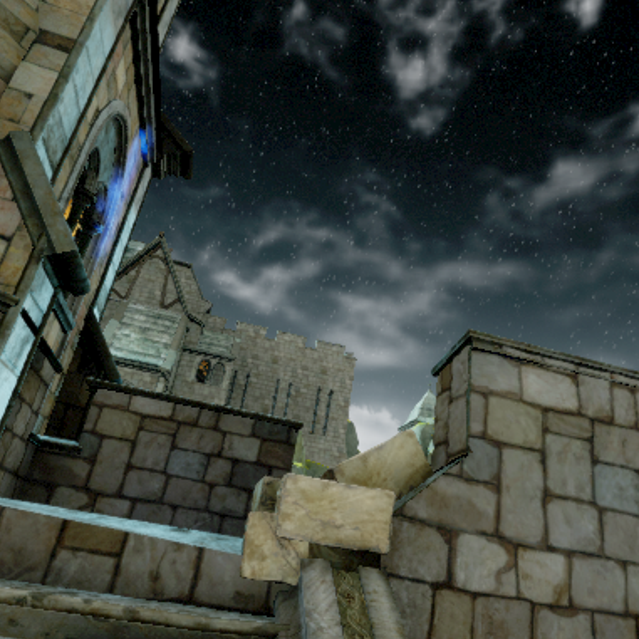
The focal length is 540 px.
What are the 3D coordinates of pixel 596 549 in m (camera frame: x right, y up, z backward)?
(1.89, -1.57, -3.65)

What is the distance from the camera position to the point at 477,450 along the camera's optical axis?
3709 mm

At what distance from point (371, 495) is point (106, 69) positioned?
6140 mm

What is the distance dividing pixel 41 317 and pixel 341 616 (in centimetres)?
405

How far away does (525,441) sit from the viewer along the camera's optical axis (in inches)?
151

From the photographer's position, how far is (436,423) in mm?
4328

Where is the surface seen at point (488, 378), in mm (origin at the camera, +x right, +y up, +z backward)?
(1252, -434, -3946)

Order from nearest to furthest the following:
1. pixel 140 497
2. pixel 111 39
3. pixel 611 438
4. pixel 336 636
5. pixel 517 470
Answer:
pixel 336 636 → pixel 517 470 → pixel 611 438 → pixel 140 497 → pixel 111 39

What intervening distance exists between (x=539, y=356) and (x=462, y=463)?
111 cm

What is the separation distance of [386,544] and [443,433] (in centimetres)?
116

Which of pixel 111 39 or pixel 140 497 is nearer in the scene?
pixel 140 497

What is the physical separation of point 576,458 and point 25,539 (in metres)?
3.57

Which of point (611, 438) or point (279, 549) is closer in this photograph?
point (279, 549)

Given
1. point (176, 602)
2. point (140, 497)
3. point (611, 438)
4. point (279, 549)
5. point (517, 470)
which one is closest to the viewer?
point (176, 602)

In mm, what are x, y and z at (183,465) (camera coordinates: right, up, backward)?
(-1642, -1770, -6537)

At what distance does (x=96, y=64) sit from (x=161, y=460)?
4.80m

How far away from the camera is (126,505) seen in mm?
6230

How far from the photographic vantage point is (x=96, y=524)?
3.11 meters

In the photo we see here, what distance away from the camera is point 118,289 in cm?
3784

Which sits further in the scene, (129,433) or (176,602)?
(129,433)

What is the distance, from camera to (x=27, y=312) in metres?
4.84

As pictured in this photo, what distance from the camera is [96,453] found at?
250 inches

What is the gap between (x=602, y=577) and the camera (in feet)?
11.7
